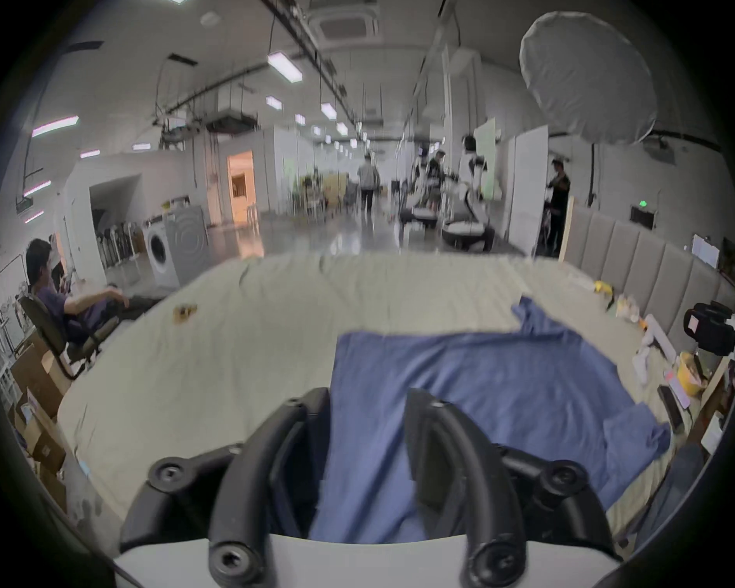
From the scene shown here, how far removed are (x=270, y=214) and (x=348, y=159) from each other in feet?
10.10

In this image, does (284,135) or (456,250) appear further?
(284,135)

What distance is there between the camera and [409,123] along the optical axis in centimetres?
569.1

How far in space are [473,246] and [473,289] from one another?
232.7cm

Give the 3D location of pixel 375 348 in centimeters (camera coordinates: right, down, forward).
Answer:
(1.7, 11.3, 45.3)

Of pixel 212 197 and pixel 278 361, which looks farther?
pixel 212 197

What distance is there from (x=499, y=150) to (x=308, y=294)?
14.244 ft

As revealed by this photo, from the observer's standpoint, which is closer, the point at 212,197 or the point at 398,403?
the point at 398,403

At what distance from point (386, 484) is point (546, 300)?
75.7 centimetres

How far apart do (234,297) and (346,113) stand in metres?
7.71

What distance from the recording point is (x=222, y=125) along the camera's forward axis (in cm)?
421.5

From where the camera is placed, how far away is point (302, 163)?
6.24 m

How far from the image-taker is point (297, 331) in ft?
1.66

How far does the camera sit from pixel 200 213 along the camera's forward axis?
1.95m

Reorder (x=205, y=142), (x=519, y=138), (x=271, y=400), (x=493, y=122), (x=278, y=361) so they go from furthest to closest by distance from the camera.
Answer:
1. (x=205, y=142)
2. (x=493, y=122)
3. (x=519, y=138)
4. (x=278, y=361)
5. (x=271, y=400)

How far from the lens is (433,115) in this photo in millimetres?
5346

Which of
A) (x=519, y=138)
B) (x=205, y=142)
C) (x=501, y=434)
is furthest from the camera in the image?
(x=205, y=142)

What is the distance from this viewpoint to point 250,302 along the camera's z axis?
630 millimetres

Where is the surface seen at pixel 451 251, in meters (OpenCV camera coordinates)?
(1.084, -0.546, 2.701)

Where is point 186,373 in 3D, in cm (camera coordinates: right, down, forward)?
(-39.6, 17.4, 35.6)

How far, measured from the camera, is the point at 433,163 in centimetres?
354.4

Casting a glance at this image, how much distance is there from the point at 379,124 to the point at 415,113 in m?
1.25

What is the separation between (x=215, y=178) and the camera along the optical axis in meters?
5.46
